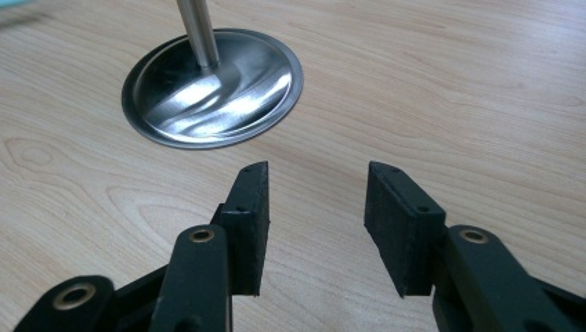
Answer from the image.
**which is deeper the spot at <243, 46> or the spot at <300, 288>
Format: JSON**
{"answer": "spot at <243, 46>"}

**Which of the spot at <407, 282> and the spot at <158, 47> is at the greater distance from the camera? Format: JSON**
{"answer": "spot at <158, 47>"}

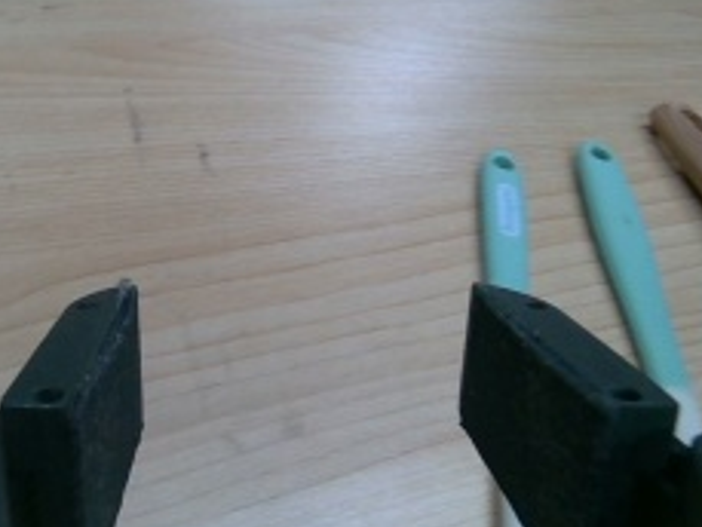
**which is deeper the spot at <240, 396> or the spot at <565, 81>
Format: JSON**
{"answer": "spot at <565, 81>"}

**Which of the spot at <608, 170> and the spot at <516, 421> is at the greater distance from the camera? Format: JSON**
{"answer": "spot at <608, 170>"}

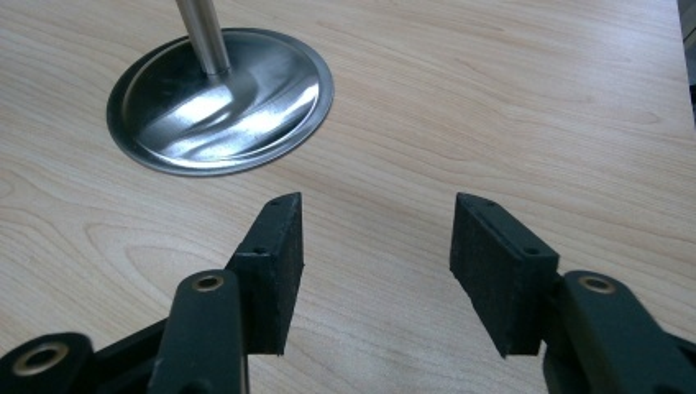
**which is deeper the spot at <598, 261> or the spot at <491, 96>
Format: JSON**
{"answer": "spot at <491, 96>"}

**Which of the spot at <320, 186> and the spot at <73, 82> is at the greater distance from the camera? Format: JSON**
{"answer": "spot at <73, 82>"}

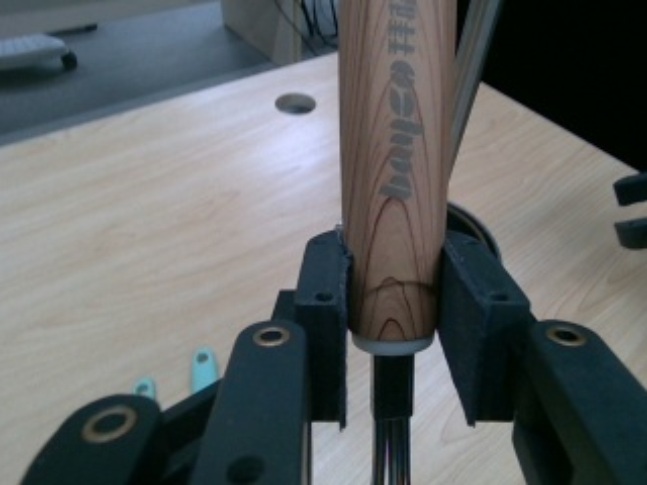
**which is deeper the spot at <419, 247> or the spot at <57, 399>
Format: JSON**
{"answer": "spot at <57, 399>"}

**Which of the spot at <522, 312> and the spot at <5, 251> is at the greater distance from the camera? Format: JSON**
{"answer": "spot at <5, 251>"}

